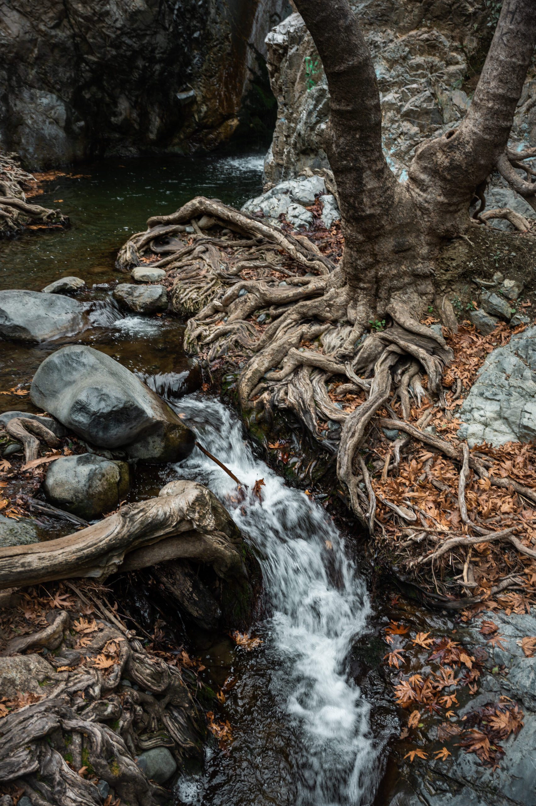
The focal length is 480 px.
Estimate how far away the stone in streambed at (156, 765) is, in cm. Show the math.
Edges: (144, 751), (166, 781)
Actual size ≈ 27.3 cm
Size in pixels = √((166 - 144)² + (781 - 751)²) = 37 px
Distance from the camera = focal length × actual size / size in pixels = 480 × 27.3 / 37 = 354.2 cm
